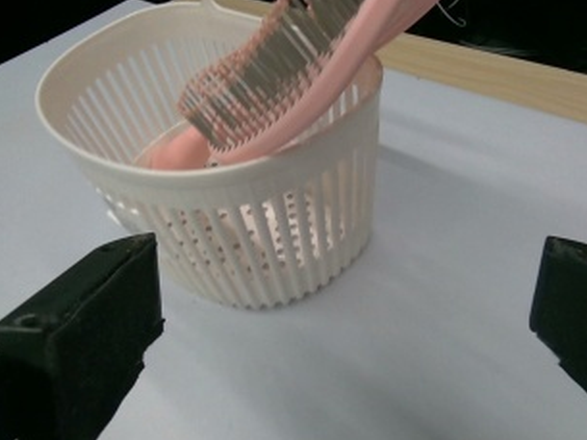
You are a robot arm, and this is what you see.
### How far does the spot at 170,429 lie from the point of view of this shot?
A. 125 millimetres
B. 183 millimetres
B. 183 millimetres

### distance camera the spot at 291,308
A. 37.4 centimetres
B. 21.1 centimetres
B. 21.1 centimetres

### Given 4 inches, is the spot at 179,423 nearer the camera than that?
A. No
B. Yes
A. No

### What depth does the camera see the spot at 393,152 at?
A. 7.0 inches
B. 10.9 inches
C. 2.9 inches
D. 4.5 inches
B. 10.9 inches

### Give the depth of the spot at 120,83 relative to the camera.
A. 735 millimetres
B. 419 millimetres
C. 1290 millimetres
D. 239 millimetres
D. 239 millimetres

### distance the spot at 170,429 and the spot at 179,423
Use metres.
0.004 metres

